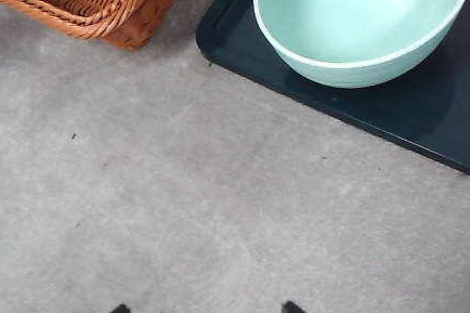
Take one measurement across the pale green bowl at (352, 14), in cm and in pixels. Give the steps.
Real size ≈ 10.8 cm
Edge pixels: (256, 15), (456, 15)
Apparent size = 456 − 256 = 200 px
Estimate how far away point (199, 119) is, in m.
0.35
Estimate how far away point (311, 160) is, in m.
0.32
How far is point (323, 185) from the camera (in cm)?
30.6
